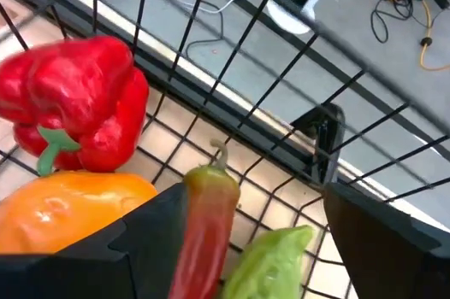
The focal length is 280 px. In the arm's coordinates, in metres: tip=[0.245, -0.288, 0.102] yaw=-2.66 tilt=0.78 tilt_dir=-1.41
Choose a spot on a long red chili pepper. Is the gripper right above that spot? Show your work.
Long red chili pepper: at (207, 233)
Going straight down, the gripper lands at: (219, 220)
Offset right in the image ≈ -0.008 m
Offset up in the image ≈ -0.008 m
Image right, in the arm's axes = (cos(yaw), sin(yaw)) = (cos(-2.66), sin(-2.66)) = (-0.886, -0.463)
Image up, in the arm's axes = (-sin(yaw), cos(yaw)) = (0.463, -0.886)
Move = offset right * image right + offset up * image up = -0.008 * (-0.886, -0.463) + (-0.008) * (0.463, -0.886) = (0.003, 0.011) m
New position = tip + move = (0.245, -0.288) + (0.003, 0.011) = (0.248, -0.277) m
Length of the move = sqrt(0.003^2 + 0.011^2) = 0.011 m
Lined up (within 0.02 m)? 0.011 < 0.02, so yes
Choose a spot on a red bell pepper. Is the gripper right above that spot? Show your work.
Red bell pepper: at (72, 88)
Going straight down, the gripper lands at: (219, 220)
Offset right in the image ≈ -0.084 m
Offset up in the image ≈ 0.052 m
Image right, in the arm's axes = (cos(yaw), sin(yaw)) = (cos(-2.66), sin(-2.66)) = (-0.886, -0.463)
Image up, in the arm's axes = (-sin(yaw), cos(yaw)) = (0.463, -0.886)
Move = offset right * image right + offset up * image up = -0.084 * (-0.886, -0.463) + 0.052 * (0.463, -0.886) = (0.099, -0.007) m
New position = tip + move = (0.245, -0.288) + (0.099, -0.007) = (0.344, -0.295) m
Length of the move = sqrt(0.099^2 + (-0.007)^2) = 0.099 m
Lined up (within 0.02 m)? 0.099 >= 0.02, so no
